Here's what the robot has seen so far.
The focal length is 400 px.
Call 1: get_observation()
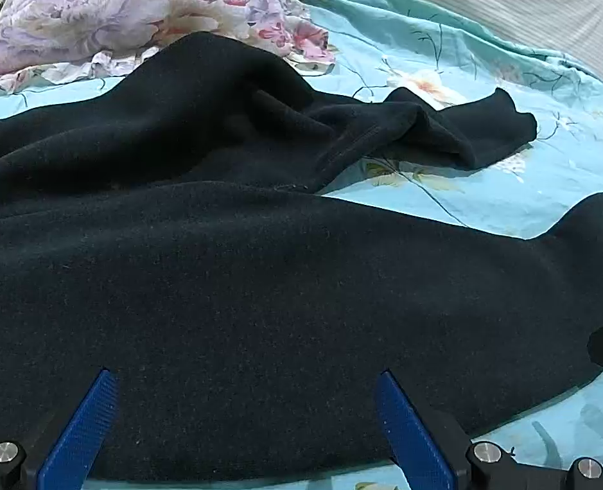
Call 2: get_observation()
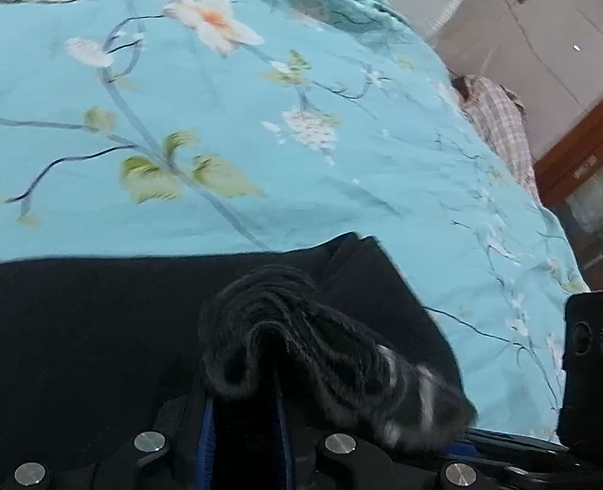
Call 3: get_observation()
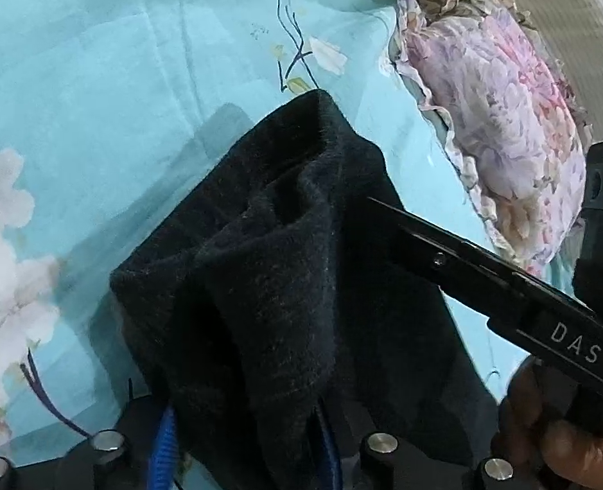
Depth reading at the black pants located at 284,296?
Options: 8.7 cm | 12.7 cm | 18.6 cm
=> 8.7 cm
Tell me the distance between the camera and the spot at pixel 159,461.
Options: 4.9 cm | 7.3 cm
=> 7.3 cm
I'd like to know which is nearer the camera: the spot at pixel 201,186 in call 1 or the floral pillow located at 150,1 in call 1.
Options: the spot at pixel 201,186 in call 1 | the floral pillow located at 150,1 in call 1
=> the spot at pixel 201,186 in call 1
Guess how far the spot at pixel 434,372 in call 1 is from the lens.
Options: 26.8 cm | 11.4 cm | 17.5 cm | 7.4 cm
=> 17.5 cm
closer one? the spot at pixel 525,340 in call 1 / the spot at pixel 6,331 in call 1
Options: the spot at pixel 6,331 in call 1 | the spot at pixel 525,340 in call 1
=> the spot at pixel 6,331 in call 1
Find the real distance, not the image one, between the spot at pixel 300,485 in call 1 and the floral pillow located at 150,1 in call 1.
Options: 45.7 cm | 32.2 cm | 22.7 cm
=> 45.7 cm
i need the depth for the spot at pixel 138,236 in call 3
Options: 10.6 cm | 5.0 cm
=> 10.6 cm
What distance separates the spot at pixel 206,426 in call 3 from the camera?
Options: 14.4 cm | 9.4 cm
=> 9.4 cm
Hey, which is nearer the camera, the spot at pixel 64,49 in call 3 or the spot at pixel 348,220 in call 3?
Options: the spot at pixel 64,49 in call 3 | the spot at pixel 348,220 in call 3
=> the spot at pixel 64,49 in call 3
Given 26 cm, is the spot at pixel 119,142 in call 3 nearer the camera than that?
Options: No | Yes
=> Yes
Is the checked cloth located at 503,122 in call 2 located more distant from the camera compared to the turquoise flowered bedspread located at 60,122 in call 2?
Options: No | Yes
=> Yes
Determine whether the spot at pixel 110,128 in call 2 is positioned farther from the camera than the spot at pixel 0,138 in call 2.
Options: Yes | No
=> Yes
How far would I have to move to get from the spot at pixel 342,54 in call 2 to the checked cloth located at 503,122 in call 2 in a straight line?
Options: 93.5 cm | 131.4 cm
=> 131.4 cm
